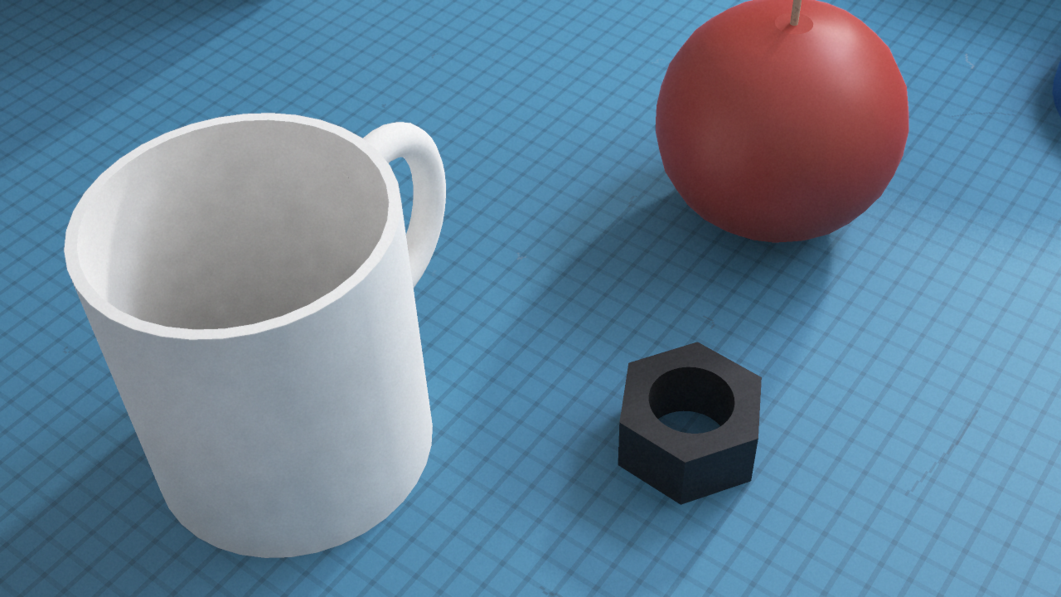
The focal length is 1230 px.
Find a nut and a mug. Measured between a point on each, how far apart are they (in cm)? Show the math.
Nut: at (700, 392), depth ≈ 36.6 cm
Mug: at (293, 385), depth ≈ 29.4 cm
Offset in the image plane ≈ 10.7 cm
Depth offset = 36.6 - 29.4 = 7.2 cm
Total distance = √(offset in the image plane² + depth offset²) = √(10.7² + 7.2²) = 12.9 cm
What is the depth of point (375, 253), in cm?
29.4
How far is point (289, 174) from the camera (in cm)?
34.5
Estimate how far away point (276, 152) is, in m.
0.340
